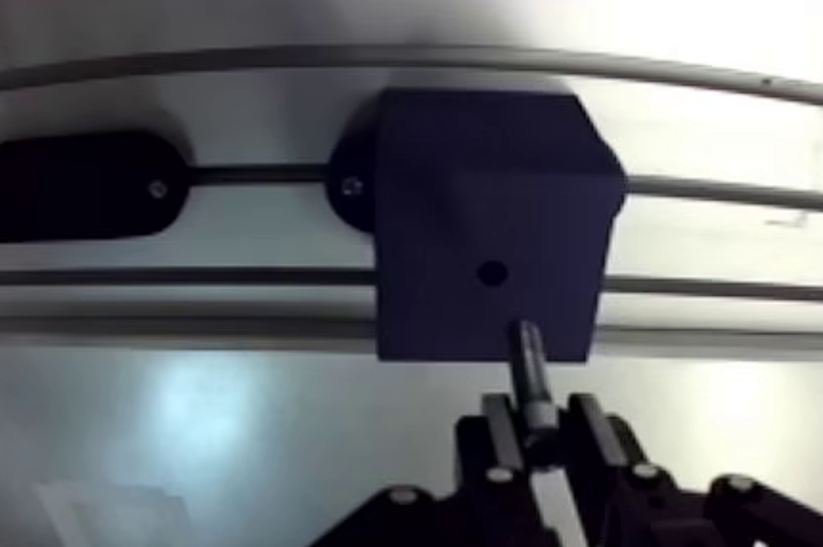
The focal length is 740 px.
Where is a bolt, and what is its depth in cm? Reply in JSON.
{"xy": [531, 373], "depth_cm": 18.7}
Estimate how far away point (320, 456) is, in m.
0.378
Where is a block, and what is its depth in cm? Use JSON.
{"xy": [483, 175], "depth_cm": 21.2}
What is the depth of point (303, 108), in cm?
27.0
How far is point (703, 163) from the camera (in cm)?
27.7
